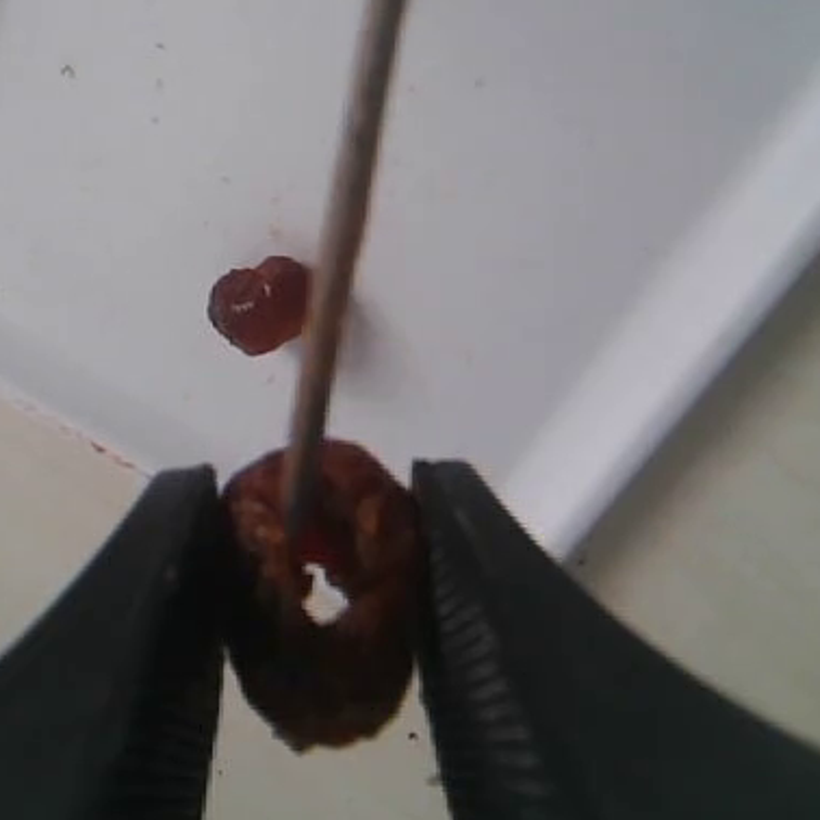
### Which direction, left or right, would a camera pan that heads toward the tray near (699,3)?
right

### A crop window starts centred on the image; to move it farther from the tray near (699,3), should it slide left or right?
left

